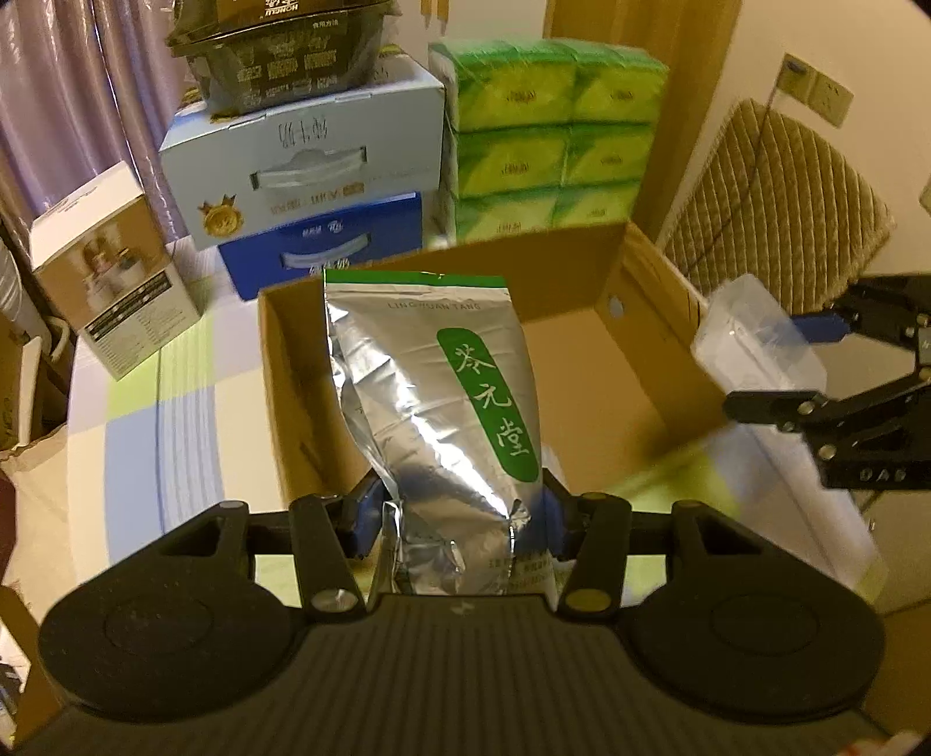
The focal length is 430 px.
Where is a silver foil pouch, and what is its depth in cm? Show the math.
Pixel: (428, 353)
Endpoints: (356, 442), (538, 425)
Size in pixels = √((538 - 356)² + (442 - 425)²) = 183 px
Physical size ≈ 5.7 cm
Depth = focal length × physical size / size in pixels = 430 × 5.7 / 183 = 13.4 cm
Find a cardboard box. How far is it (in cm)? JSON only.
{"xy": [260, 171], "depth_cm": 34.2}
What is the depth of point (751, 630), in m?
0.044
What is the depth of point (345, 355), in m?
0.138
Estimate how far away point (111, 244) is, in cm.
29.4
